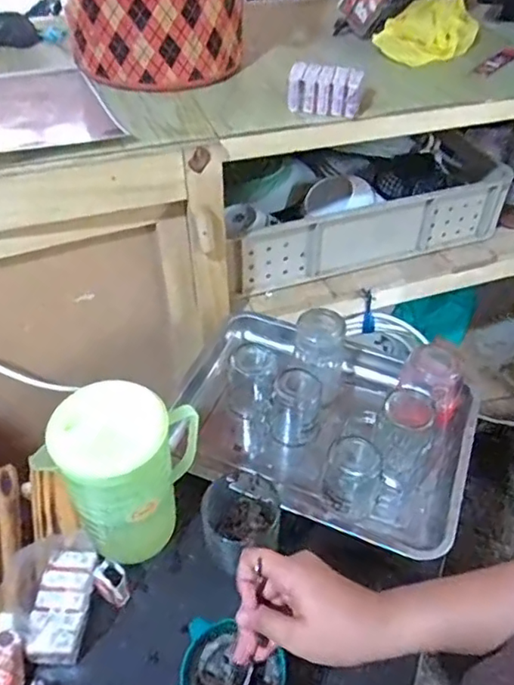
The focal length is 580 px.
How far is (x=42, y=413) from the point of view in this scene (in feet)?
3.328

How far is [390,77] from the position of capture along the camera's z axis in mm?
1002

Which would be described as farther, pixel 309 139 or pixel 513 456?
pixel 513 456

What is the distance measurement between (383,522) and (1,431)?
663mm

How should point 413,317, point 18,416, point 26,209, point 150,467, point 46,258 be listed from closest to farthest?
point 150,467
point 26,209
point 46,258
point 18,416
point 413,317

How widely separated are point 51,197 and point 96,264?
15.5 cm

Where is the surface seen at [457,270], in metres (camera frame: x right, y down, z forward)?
(0.384, -0.138, 1.098)

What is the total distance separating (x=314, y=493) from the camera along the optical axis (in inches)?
28.46

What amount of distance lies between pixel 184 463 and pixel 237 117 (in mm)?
474

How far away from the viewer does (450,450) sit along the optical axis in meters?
0.775

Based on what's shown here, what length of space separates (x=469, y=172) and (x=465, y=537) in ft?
2.854

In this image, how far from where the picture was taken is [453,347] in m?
1.532

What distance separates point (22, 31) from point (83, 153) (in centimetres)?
43.1

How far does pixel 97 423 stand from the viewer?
568mm

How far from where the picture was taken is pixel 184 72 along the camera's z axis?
84.3 centimetres

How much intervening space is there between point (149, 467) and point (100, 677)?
0.219 meters

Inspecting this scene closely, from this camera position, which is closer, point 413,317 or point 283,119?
point 283,119

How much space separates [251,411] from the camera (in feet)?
2.643

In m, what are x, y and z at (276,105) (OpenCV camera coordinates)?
(0.028, -0.343, 0.832)

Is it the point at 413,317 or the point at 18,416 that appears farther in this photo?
the point at 413,317

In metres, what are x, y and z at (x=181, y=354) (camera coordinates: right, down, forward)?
(-0.129, 0.021, 1.006)

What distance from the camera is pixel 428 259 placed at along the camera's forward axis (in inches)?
43.78

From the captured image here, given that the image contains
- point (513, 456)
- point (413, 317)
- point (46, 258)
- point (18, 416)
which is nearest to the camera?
point (46, 258)
